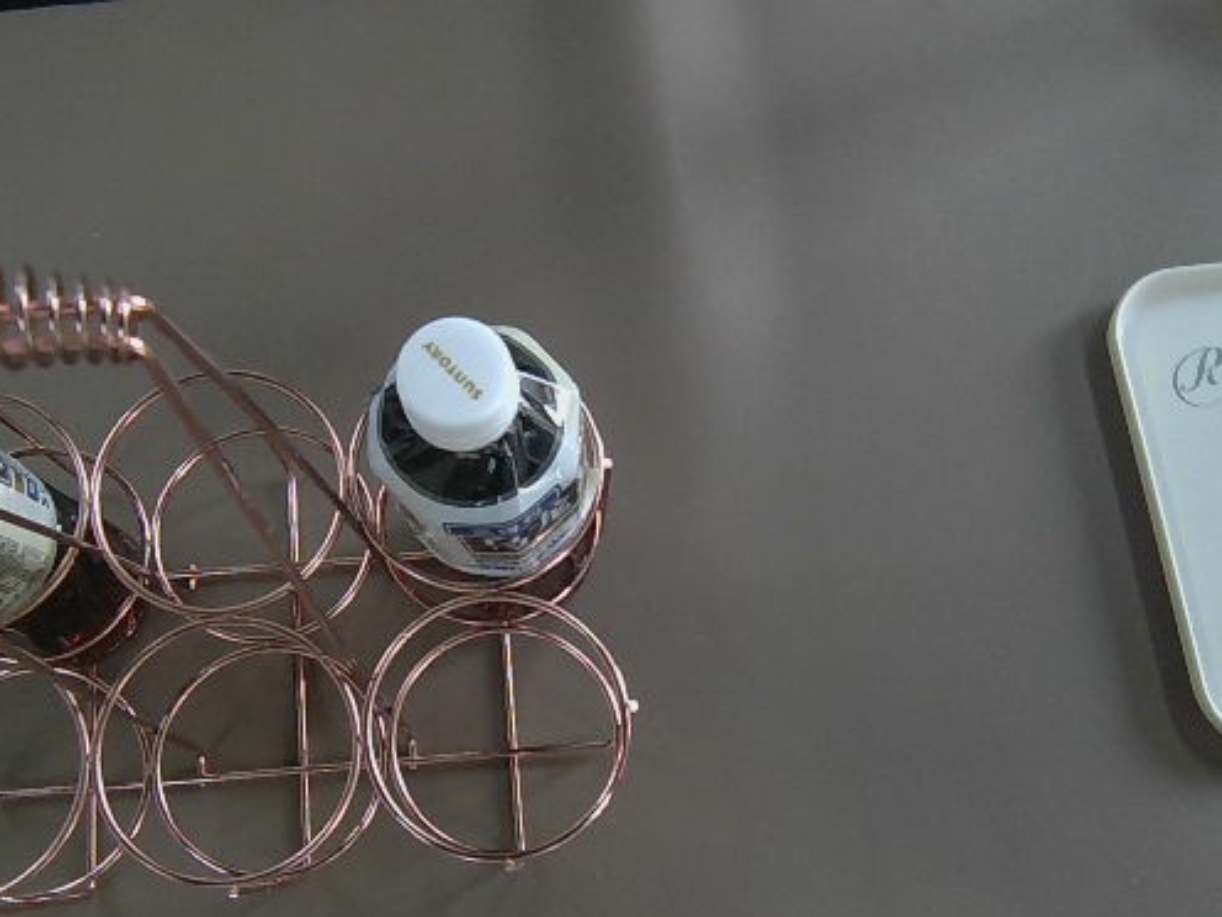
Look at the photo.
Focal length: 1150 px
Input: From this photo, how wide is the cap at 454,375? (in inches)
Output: Maybe 1.2 inches.
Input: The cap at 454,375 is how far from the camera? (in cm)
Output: Maybe 29.3 centimeters.
